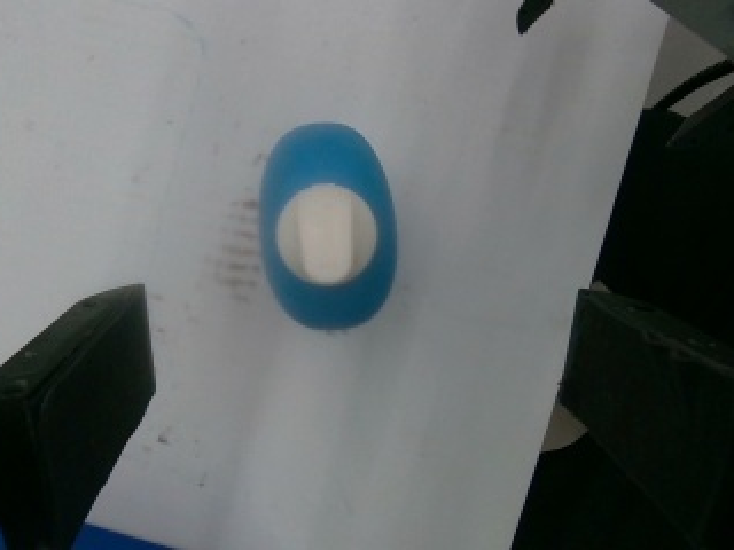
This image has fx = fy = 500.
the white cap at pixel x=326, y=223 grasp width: 3.2 cm
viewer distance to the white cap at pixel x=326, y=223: 15.5 cm
